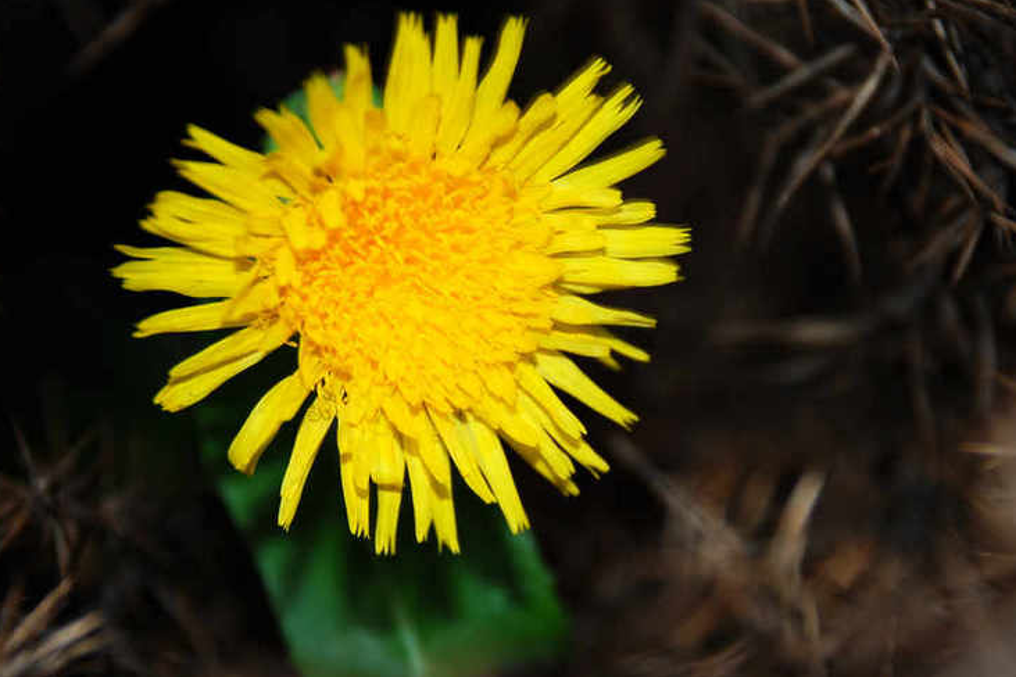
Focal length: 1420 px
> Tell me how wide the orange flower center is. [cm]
2.0
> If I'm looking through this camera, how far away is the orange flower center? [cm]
10.5
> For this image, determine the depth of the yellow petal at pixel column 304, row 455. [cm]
10.4
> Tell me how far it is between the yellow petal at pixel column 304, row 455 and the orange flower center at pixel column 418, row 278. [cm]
1.5
